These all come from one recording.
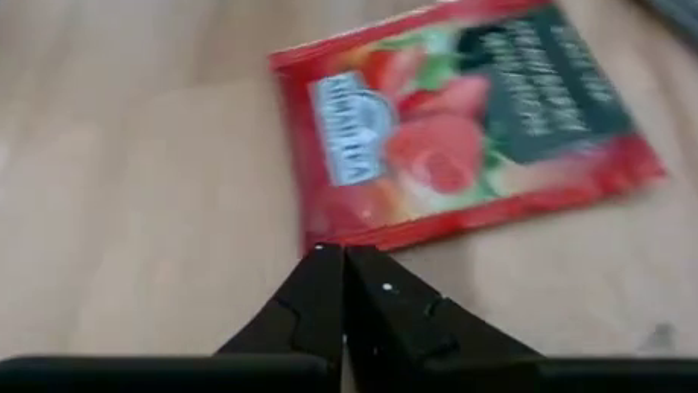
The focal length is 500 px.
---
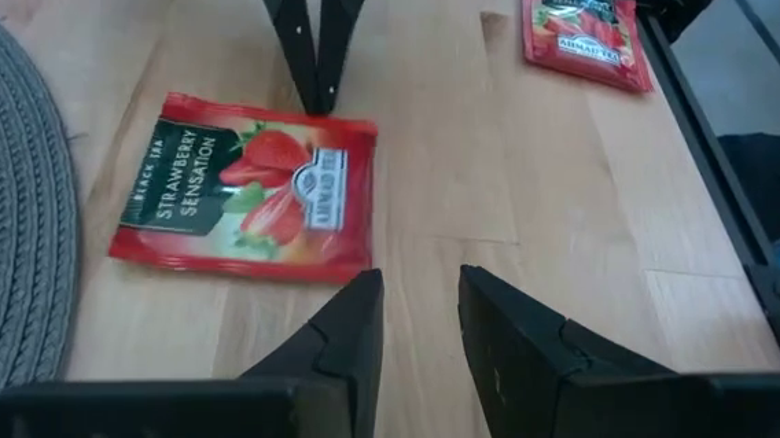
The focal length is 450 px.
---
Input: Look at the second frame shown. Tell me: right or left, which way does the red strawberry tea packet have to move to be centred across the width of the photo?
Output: right
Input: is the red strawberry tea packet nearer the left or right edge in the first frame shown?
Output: right
